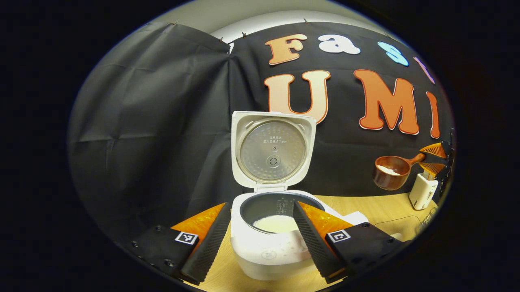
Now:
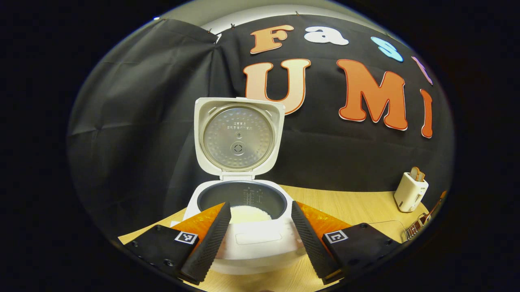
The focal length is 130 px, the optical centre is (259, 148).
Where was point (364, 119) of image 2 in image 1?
[381, 127]
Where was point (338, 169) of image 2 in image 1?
[359, 176]
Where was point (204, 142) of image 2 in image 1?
[240, 156]
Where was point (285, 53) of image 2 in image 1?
[304, 64]
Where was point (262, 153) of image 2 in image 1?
[295, 164]
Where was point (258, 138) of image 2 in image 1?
[292, 151]
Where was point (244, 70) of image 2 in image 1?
[265, 82]
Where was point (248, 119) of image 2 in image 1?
[283, 132]
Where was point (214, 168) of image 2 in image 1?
[249, 180]
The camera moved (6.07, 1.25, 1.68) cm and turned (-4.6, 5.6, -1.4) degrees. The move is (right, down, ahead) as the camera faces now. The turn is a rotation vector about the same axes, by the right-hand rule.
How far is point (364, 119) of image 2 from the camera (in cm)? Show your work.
Same point in image 1: (381, 127)
Lens distortion: too large to triangulate
Depth by eye ≈ 35.6 cm
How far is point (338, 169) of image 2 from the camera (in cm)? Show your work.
Same point in image 1: (359, 176)
Lens distortion: too large to triangulate
Depth by eye ≈ 48.5 cm
